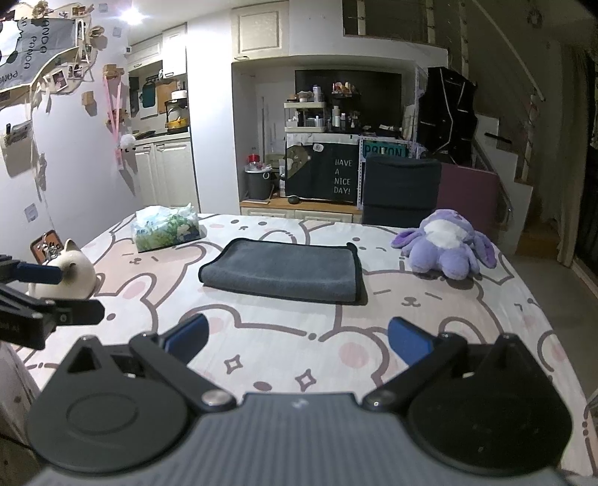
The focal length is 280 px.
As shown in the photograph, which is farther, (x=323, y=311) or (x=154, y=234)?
(x=154, y=234)

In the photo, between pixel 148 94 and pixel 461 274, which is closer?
pixel 461 274

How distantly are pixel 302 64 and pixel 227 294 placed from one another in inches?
89.25

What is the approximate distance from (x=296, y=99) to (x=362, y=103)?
578mm

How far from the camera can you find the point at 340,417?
0.051m

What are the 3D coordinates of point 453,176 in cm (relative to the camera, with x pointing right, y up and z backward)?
(108.2, 54.5, -167.9)

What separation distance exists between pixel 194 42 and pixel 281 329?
2.465 metres

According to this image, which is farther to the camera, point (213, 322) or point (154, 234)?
point (154, 234)

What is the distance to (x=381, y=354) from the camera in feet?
1.211

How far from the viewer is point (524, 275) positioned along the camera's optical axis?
1768mm

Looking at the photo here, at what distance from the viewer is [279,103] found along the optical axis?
2330 millimetres

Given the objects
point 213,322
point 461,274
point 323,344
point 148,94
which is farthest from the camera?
point 148,94

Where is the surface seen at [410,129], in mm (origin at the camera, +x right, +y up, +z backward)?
(841, 938, -1835)

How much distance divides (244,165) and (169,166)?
2.511ft

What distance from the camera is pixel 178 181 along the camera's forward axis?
2.471 metres

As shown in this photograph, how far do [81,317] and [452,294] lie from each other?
55.8 cm

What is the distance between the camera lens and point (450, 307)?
447 mm

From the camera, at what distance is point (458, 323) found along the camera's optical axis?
40.7 cm

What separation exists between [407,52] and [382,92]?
57.9 cm

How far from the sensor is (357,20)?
1480 millimetres

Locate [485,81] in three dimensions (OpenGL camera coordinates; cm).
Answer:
(142.0, 131.6, -145.0)

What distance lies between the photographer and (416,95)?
1.663 metres

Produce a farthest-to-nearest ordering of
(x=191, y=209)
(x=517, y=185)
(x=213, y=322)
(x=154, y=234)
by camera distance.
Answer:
(x=517, y=185) > (x=191, y=209) > (x=154, y=234) > (x=213, y=322)
